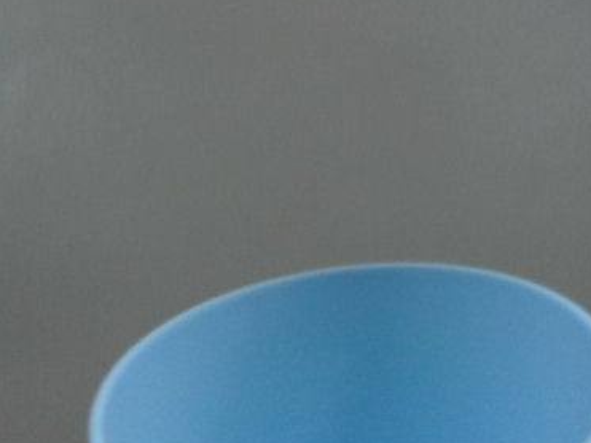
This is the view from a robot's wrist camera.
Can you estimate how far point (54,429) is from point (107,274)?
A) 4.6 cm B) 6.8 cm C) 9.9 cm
B
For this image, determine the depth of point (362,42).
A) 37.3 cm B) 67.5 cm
A
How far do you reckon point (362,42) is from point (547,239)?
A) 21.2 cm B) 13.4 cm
B
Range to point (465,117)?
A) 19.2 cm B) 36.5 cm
B
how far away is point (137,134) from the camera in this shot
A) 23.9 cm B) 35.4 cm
B
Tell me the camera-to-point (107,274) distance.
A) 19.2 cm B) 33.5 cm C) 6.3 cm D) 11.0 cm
B
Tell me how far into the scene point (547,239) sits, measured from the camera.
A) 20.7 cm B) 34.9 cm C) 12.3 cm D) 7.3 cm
B
